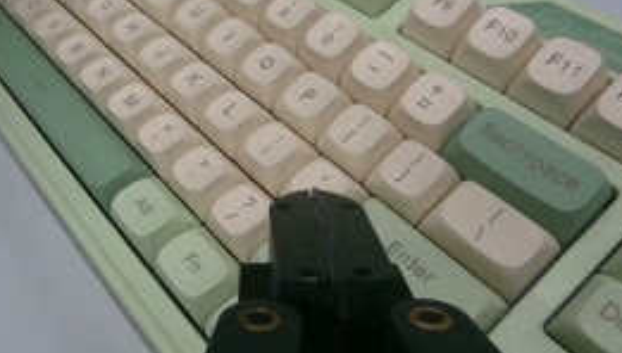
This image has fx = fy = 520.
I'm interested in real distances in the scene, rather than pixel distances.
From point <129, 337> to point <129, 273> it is 1.0 inches.
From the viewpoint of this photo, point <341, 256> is 3.2 inches away.
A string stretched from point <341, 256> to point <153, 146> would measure 3.5 inches.
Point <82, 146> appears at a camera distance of 6.1 inches.
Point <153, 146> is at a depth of 5.9 inches.
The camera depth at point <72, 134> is 6.3 inches.
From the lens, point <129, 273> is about 5.3 inches away.
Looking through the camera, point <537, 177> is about 4.9 inches away.
